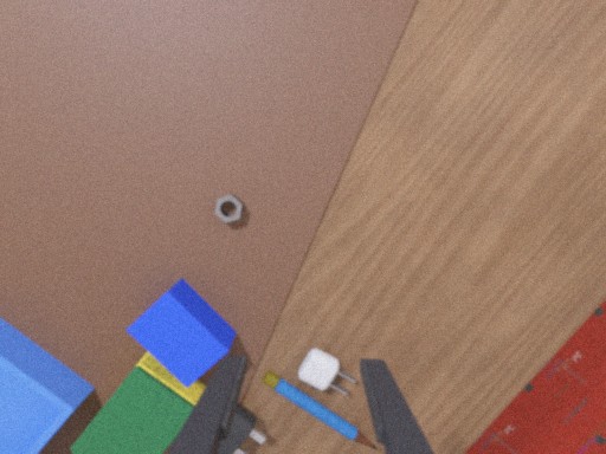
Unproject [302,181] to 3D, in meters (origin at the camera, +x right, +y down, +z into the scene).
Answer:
(0.000, -0.036, 0.299)

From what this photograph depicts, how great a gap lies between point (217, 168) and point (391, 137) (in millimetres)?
137

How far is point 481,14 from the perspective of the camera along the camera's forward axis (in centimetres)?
28.1

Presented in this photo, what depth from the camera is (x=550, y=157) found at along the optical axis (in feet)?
0.977

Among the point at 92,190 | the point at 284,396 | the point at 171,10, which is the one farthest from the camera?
the point at 284,396

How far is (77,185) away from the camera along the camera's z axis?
300 mm

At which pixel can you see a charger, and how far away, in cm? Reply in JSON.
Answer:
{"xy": [322, 370], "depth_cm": 31.0}

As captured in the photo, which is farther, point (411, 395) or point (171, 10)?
point (411, 395)

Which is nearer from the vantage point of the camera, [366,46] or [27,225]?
[366,46]

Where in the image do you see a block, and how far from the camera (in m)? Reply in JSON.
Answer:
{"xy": [184, 332], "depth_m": 0.284}

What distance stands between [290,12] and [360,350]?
0.891ft

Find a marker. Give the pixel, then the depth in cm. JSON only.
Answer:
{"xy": [315, 408], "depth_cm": 32.3}

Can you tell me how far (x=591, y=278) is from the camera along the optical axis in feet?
1.030

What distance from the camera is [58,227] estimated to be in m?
0.306

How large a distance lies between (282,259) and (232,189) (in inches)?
2.68

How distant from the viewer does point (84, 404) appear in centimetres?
33.2

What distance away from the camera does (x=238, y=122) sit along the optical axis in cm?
29.2

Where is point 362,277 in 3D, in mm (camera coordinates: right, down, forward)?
(49, 41, 315)

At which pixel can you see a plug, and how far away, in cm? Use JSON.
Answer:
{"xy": [240, 433], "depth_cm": 30.9}

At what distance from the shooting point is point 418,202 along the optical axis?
0.998 feet

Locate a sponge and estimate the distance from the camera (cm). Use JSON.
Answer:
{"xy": [141, 413], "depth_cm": 29.4}

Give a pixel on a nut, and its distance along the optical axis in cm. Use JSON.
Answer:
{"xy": [224, 214], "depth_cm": 29.6}

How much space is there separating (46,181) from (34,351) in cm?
14.1
